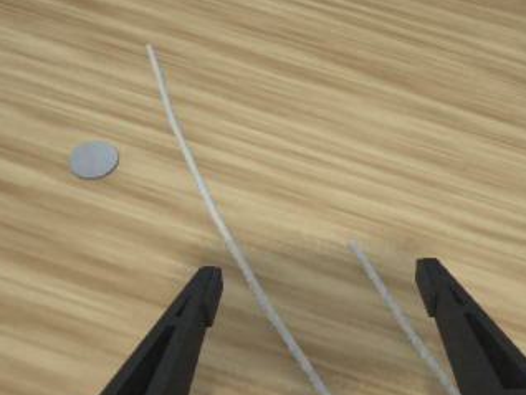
### If the end effector should aim straight at the coin at (x=93, y=161), what in-plane move is needed? Answer in millimetres.
93 millimeters left / 18 millimeters up

### If the end effector should aim straight at pixel (x=124, y=10), what in-plane move is needed? Answer in millimetres.
100 millimeters left / 74 millimeters up

### If the end effector should aim straight at pixel (x=260, y=161), what in-plane move is needed? Answer in millimetres.
25 millimeters left / 14 millimeters up

### How far must I push the gripper forward so the fingertips line up with the coin at (x=93, y=161)? Answer in millimetres.
60 millimeters

### How far in the gripper's pointing direction does pixel (x=260, y=161) lie beyond the fingertips? Answer in millimetres.
70 millimeters

